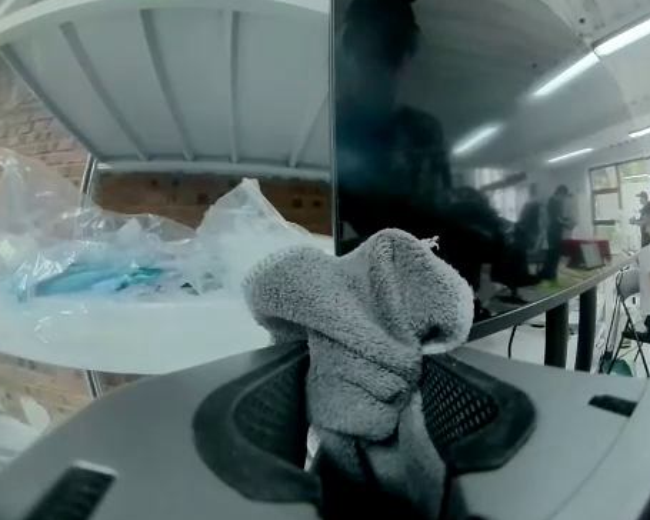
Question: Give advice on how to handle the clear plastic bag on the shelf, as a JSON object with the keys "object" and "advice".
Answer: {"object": "clear plastic bag", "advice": "Pinch a loose fold gently and lift slowly so the thin plastic does not tear or spill what is inside."}

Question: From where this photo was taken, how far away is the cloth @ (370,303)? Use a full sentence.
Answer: The cloth @ (370,303) lies at roughly 83 mm from the camera.

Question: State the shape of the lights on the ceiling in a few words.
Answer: Long, straight strips

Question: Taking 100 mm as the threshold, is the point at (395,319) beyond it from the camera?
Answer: no

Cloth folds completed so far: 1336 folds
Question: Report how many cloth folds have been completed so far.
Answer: So far, 1336 folds have been completed.

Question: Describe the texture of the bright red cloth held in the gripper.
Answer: The cloth in the gripper is grey, not red, and it has a fluffy, looped texture.

